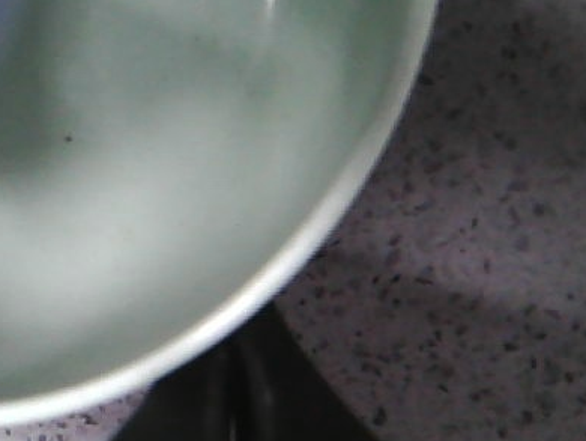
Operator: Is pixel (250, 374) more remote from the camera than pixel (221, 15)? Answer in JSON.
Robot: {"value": false}
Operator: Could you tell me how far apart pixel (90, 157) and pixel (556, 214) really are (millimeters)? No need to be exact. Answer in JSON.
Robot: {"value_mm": 86}
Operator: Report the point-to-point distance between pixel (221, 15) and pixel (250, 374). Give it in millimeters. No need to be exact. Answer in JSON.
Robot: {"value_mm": 73}
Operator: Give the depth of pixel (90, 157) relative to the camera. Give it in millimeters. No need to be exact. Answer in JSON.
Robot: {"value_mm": 138}
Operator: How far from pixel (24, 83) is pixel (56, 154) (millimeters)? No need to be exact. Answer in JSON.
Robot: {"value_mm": 16}
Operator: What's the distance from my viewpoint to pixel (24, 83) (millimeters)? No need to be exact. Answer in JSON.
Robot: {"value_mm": 140}
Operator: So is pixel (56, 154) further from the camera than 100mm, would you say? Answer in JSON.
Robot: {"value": true}
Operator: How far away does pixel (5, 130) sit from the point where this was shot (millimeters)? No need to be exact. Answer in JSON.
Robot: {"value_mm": 139}
